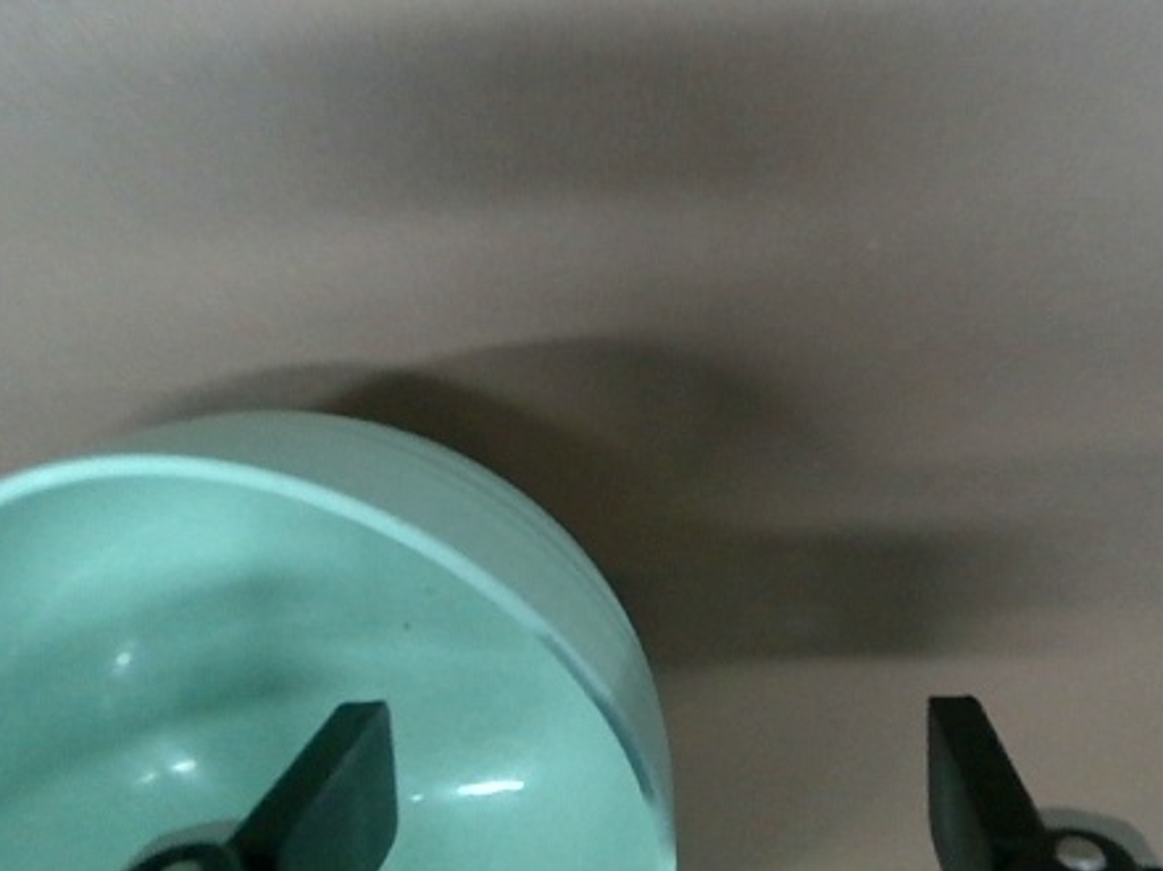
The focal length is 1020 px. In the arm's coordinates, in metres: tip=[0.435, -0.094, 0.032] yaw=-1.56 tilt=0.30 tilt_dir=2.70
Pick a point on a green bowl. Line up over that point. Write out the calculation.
Green bowl: pixel (130, 624)
Going straight down, the gripper lands at: (662, 722)
Gap right in the image: about -0.112 m
Gap up in the image: about -0.008 m (as if seen from straight overhead; perspective puts the point's pixel above the landing spot)
Image right, in the arm's axes = (cos(yaw), sin(yaw)) = (cos(-1.56), sin(-1.56)) = (0.011, -1.000)
Image up, in the arm's axes = (-sin(yaw), cos(yaw)) = (1.000, 0.011)
Move = gap right * image right + gap up * image up = -0.112 * (0.011, -1.000) + (-0.008) * (1.000, 0.011) = (-0.009, 0.112) m
New position = tip + move = (0.435, -0.094) + (-0.009, 0.112) = (0.426, 0.018) m
Length of the move = sqrt((-0.009)^2 + 0.112^2) = 0.112 m
Already lined up (within 0.02 m)? 0.112 >= 0.02, so no
